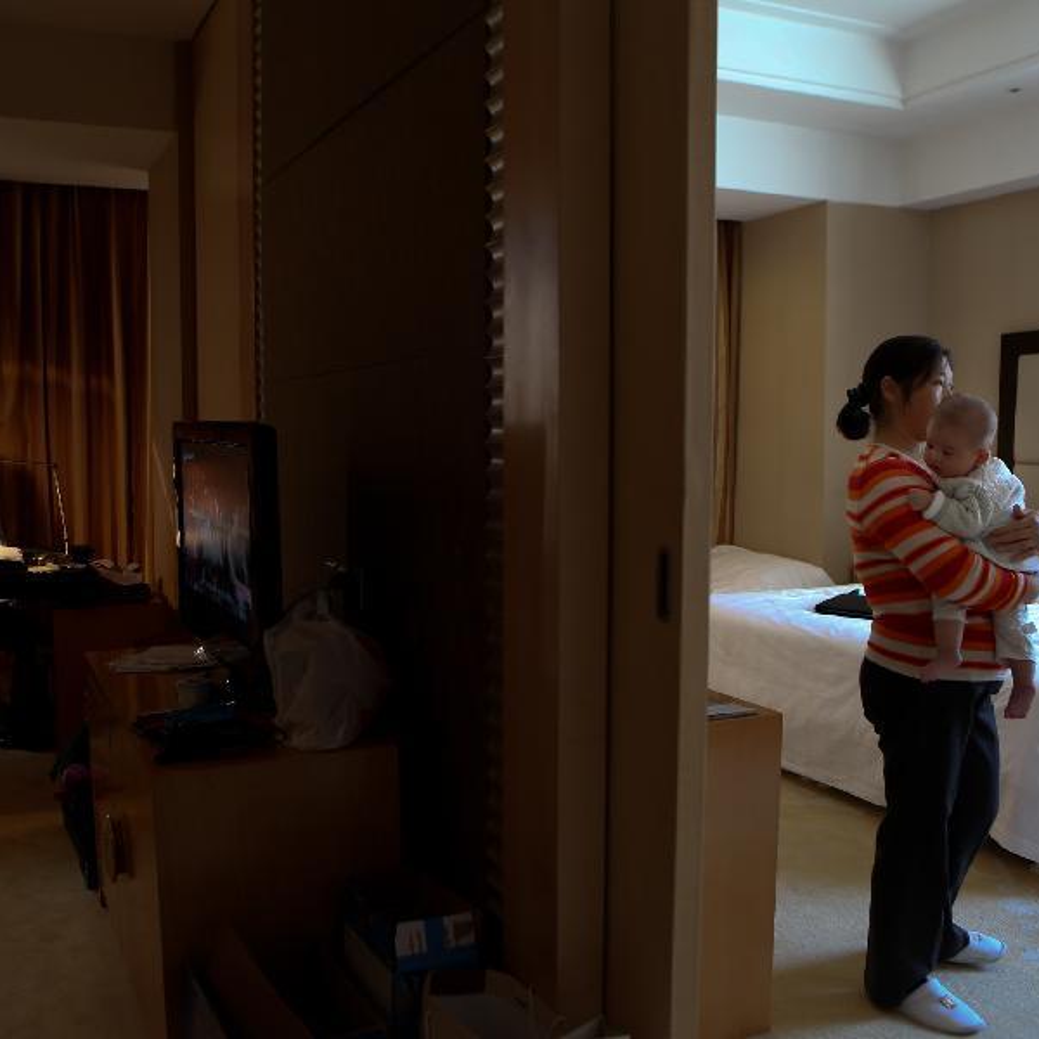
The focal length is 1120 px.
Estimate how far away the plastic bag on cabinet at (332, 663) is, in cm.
208.6
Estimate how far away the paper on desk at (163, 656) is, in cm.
281.6
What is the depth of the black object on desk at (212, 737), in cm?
206.8
